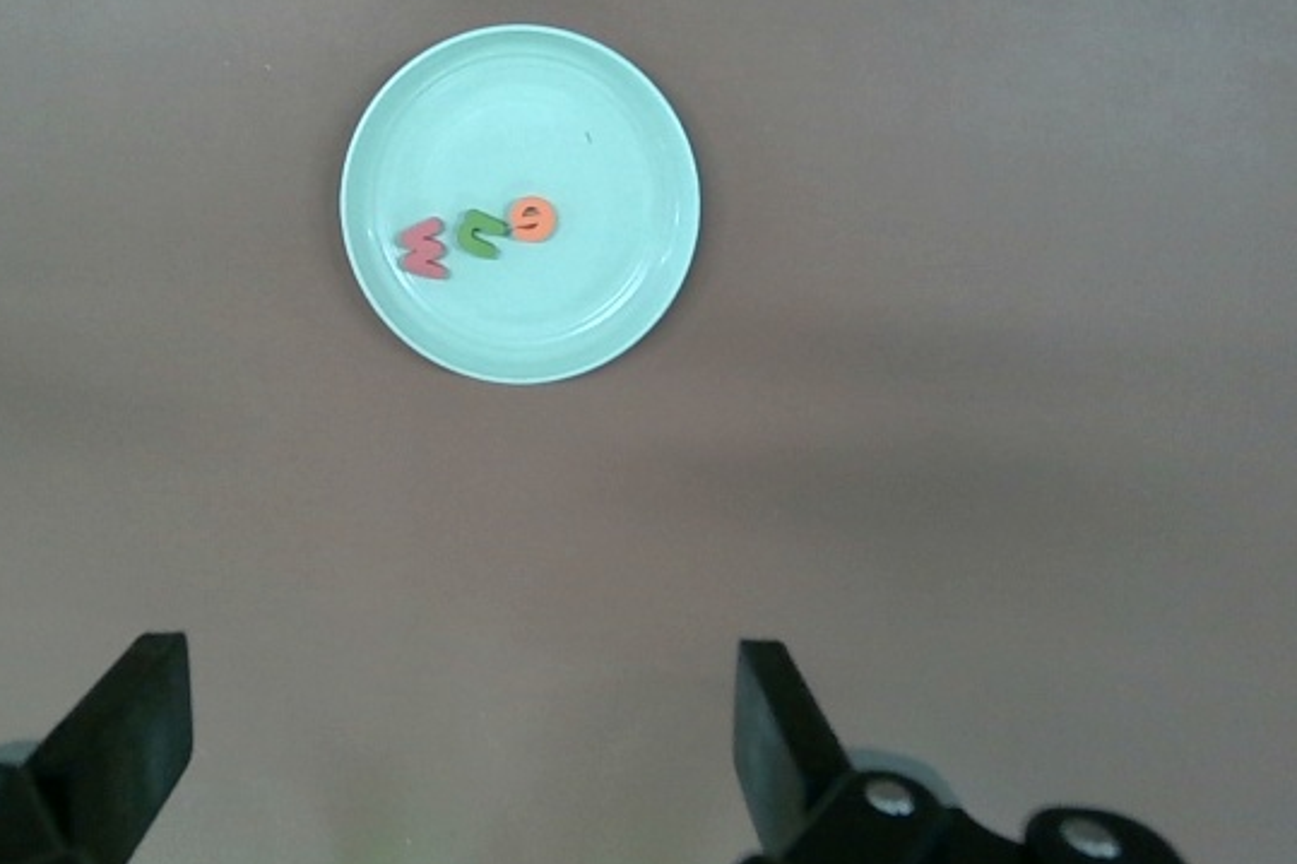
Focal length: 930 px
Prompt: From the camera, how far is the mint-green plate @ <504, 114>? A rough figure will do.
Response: 21 in or so.

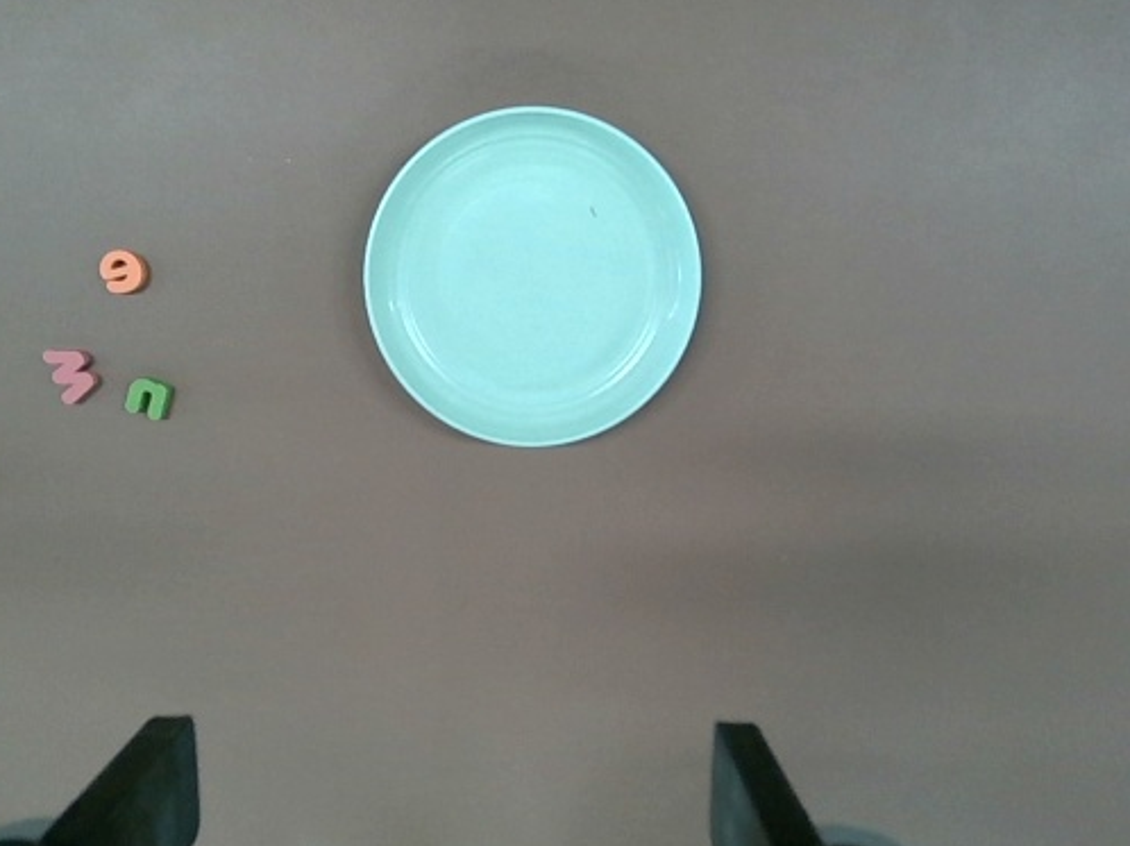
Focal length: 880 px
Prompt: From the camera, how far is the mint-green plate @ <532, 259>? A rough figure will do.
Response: 21 in or so.

